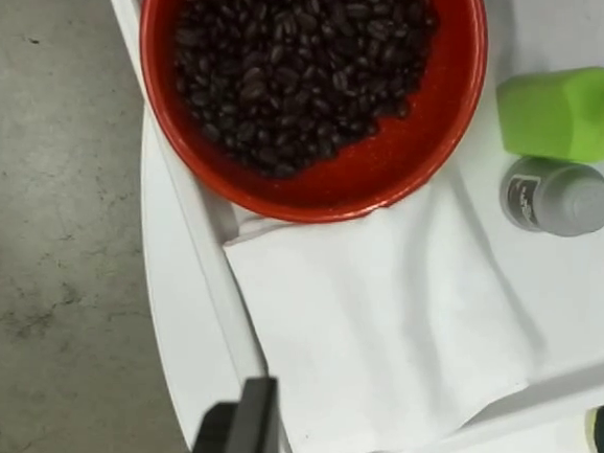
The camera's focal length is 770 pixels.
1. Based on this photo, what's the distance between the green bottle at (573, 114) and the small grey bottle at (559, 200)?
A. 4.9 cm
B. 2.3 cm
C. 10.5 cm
A
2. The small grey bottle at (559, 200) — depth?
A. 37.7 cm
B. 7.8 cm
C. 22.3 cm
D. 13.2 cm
A
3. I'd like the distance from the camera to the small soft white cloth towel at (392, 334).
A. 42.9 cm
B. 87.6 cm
A
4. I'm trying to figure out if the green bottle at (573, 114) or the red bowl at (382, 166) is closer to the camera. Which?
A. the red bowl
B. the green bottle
B
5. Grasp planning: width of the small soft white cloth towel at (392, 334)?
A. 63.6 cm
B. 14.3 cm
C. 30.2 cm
B
